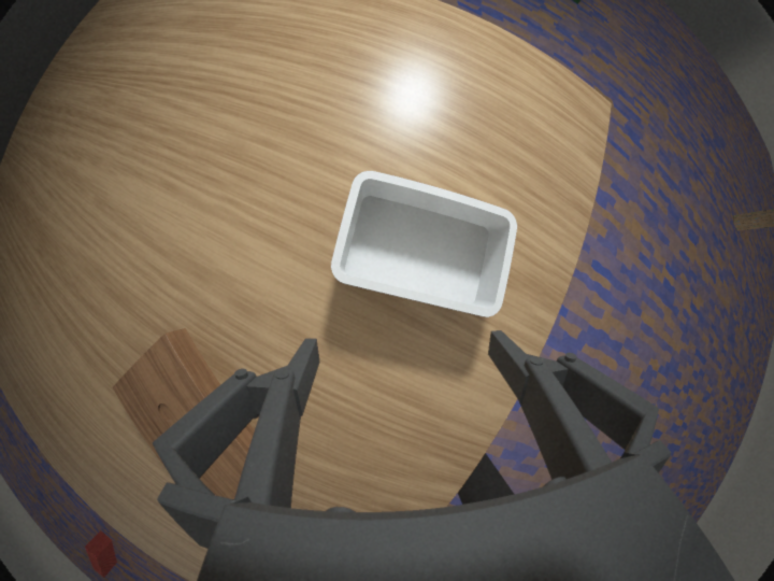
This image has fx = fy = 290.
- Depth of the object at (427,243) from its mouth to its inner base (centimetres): 4.6 centimetres
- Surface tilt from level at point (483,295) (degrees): 90°
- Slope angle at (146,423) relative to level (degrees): 0°
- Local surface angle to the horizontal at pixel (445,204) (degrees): 90°
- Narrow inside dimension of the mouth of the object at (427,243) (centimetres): 7.6 centimetres
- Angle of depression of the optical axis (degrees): 86°
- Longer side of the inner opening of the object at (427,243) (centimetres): 12.4 centimetres
